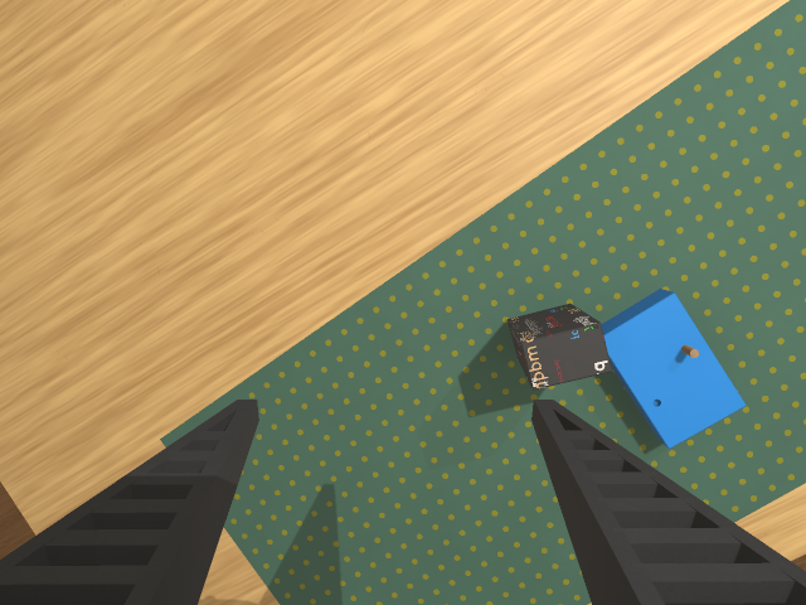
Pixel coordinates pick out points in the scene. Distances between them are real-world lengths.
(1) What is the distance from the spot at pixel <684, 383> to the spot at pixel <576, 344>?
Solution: 9.4 cm
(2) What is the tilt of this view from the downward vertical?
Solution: 9 deg
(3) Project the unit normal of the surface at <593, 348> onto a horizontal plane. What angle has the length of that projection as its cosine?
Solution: 90 deg
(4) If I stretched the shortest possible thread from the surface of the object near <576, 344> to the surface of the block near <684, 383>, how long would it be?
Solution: 0.6 cm
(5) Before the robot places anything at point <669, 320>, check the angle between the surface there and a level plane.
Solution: 0 deg
